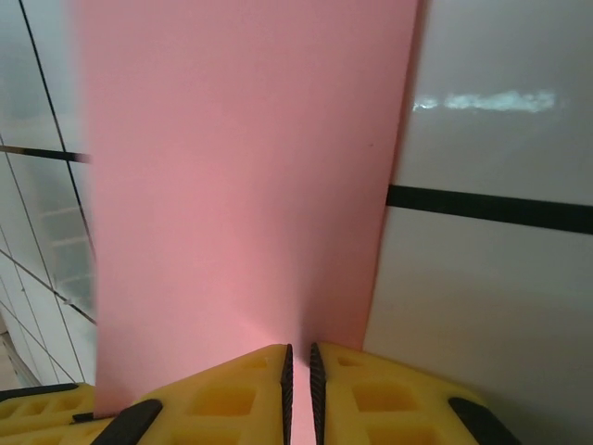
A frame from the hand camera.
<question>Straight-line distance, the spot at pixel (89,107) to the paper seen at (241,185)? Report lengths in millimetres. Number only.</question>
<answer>82</answer>
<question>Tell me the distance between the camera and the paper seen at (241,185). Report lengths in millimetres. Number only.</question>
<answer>92</answer>
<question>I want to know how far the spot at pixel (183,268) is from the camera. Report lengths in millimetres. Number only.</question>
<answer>124</answer>
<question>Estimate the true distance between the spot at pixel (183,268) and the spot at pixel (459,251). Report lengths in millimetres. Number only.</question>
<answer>91</answer>
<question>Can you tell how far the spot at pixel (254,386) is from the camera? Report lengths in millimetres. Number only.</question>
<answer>69</answer>
